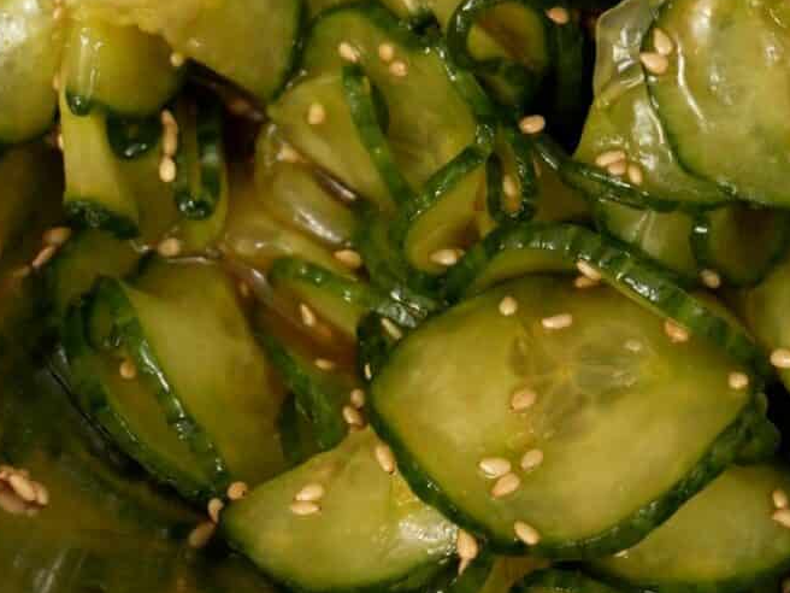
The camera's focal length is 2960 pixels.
(1) What's the distance to the sliced cucumber at column 577, row 411 from the camera position? (in cm) Digits only.
Solution: 29.7
(2) For a two-finger grasp, how wide is the sliced cucumber at column 577, row 411? (in cm) Digits only.
Solution: 3.2
